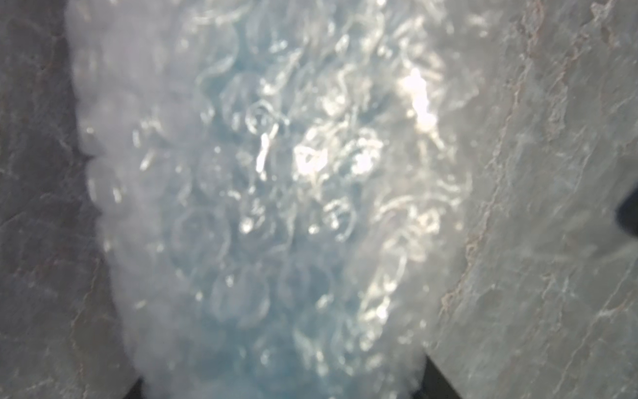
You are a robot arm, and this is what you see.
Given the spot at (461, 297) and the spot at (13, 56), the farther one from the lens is the spot at (461, 297).
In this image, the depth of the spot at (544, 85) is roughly 14.0 cm.
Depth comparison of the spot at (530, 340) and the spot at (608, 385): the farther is the spot at (608, 385).
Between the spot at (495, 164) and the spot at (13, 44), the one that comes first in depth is the spot at (13, 44).
